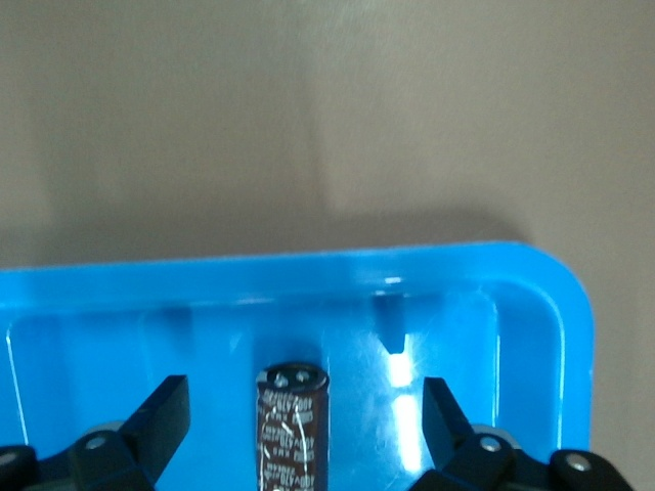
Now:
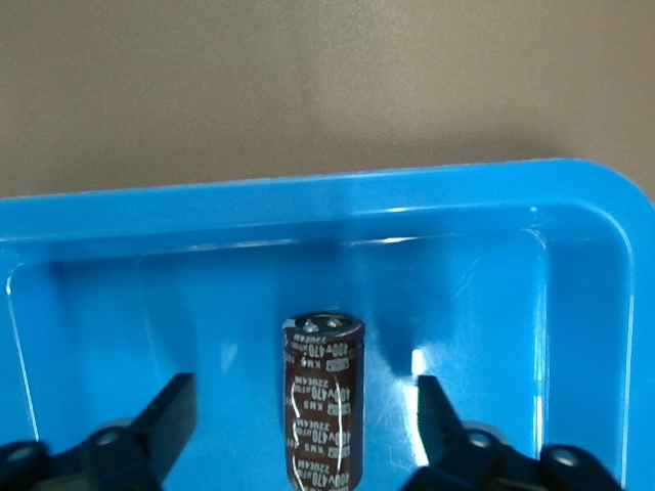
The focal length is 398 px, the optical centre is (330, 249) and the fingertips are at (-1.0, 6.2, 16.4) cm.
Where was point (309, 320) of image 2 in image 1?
[280, 373]
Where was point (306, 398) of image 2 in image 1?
[275, 445]
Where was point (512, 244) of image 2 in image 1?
[465, 306]
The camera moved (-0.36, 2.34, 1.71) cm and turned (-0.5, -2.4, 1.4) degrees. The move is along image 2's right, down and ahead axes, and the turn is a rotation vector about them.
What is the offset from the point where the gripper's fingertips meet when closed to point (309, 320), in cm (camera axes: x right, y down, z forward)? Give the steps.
In image 1: (280, 373)
Lens distortion: small
With the camera's turn undone = (280, 373) rotated by (0.5, 2.4, -1.4) degrees = (300, 370)
Disparity in y = 370 - 320 = 50 px
Pixels from centre = 370 - 249 = 121 px
Depth = (focal length * move down - pixels from centre * move ahead) / disparity = (398 * 2.34 - 121 * 1.71) / 50 = (931.32 - 206.91) / 50 = 724.41 / 50 = 14.5 cm
Right of the camera = (x - centre x) * depth / focal length = (309 - 330) * 14.5 / 398 = -0.8 cm
Down from the camera = (y - centre y) * depth / focal length = (320 - 249) * 14.5 / 398 = 2.6 cm
From the fingertips = (right, down, depth) - fingertips = (-0.8, 2.6, 14.5) - (-1.0, 6.2, 16.4) = (0.2, -3.6, -1.9) cm
Between the fingers? no
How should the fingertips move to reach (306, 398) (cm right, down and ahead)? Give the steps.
In image 1: (275, 445)
Lens distortion: small
With the camera's turn undone = (275, 445) rotated by (0.5, 2.4, -1.4) degrees = (297, 441)
Disparity in y = 441 - 398 = 43 px
Pixels from centre = 441 - 249 = 192 px
Depth = (focal length * move down - pixels from centre * move ahead) / disparity = (398 * 2.34 - 192 * 1.71) / 43 = (931.32 - 328.32) / 43 = 603 / 43 = 14.0 cm
Right of the camera = (x - centre x) * depth / focal length = (306 - 330) * 14.0 / 398 = -0.8 cm
Down from the camera = (y - centre y) * depth / focal length = (398 - 249) * 14.0 / 398 = 5.2 cm
From the fingertips = (right, down, depth) - fingertips = (-0.8, 5.2, 14.0) - (-1.0, 6.2, 16.4) = (0.2, -1.0, -2.4) cm
Between the fingers? maybe
